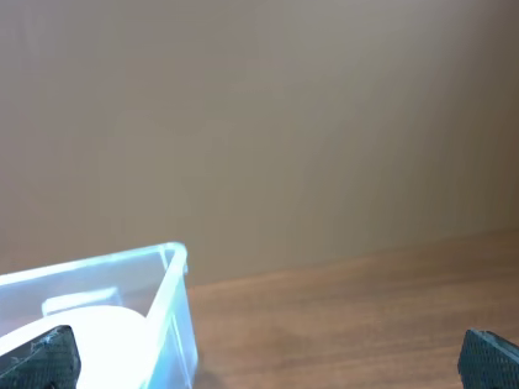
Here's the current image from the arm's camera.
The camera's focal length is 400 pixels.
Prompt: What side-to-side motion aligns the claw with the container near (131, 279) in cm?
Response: Left: 17.5 centimetres.

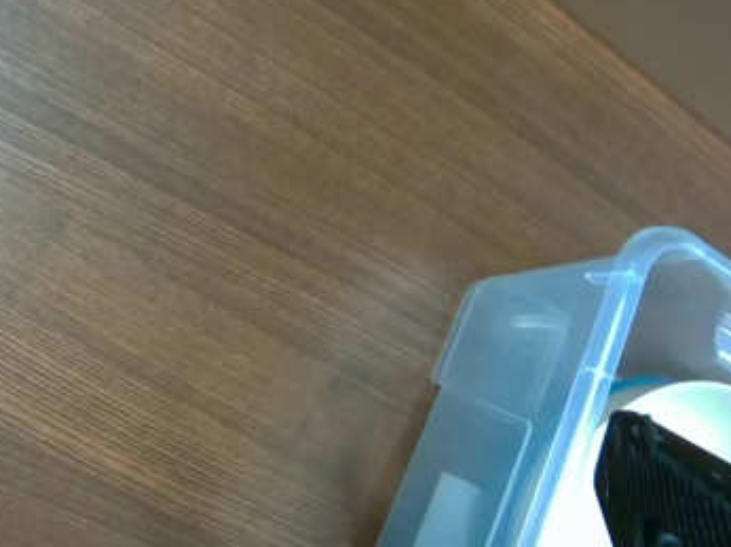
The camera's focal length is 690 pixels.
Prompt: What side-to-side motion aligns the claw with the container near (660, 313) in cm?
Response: Right: 19.1 centimetres.

